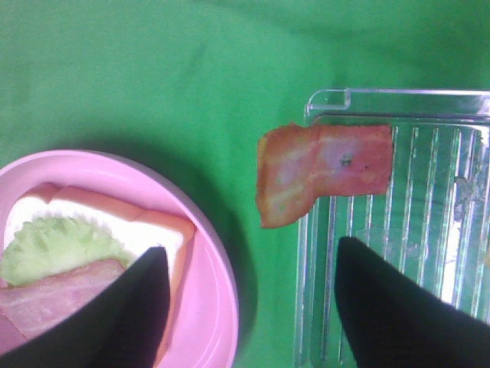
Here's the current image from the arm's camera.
| fingertip distance (the plate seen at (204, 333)) | 17.9 centimetres |
